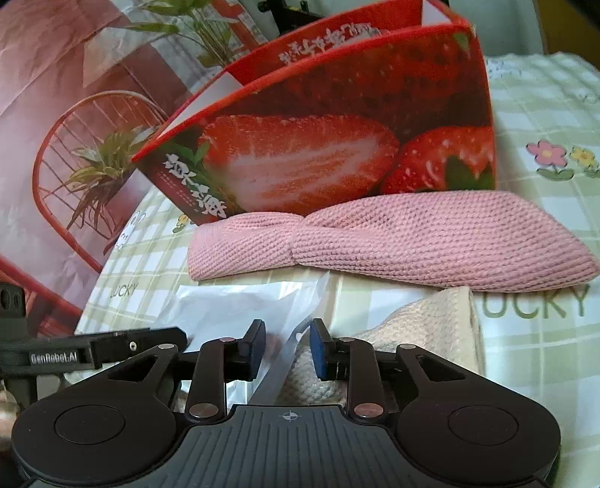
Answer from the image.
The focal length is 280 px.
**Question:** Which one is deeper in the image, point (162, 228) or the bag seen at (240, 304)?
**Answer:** point (162, 228)

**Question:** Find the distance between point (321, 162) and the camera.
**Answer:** 178 millimeters

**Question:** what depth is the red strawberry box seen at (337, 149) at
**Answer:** 164 millimeters

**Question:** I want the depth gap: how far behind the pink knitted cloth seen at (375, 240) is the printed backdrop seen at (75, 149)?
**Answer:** 311 millimeters

